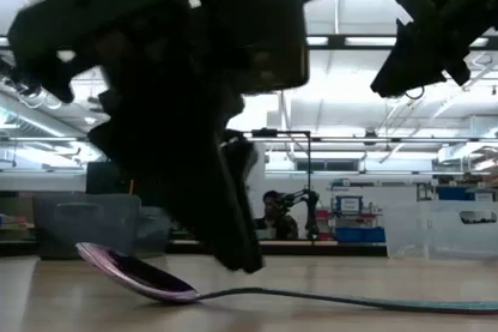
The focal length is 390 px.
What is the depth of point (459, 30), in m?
0.403
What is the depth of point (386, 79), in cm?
44.7
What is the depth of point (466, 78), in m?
0.493
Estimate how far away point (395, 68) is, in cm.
43.7
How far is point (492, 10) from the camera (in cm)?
38.7
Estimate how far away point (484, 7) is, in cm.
39.4
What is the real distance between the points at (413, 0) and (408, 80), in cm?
11.9
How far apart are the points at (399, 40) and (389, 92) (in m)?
0.066
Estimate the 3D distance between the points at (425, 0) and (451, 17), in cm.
6.7
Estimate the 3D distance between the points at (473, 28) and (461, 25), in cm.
1.3
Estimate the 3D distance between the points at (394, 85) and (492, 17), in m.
0.121
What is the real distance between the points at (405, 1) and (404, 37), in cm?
6.3
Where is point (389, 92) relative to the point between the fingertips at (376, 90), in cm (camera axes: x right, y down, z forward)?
1.7, 0.2, 0.3
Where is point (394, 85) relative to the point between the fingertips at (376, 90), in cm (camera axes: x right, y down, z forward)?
2.2, -0.6, 0.1
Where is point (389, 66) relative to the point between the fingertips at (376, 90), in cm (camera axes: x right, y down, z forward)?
0.8, -1.9, -3.2
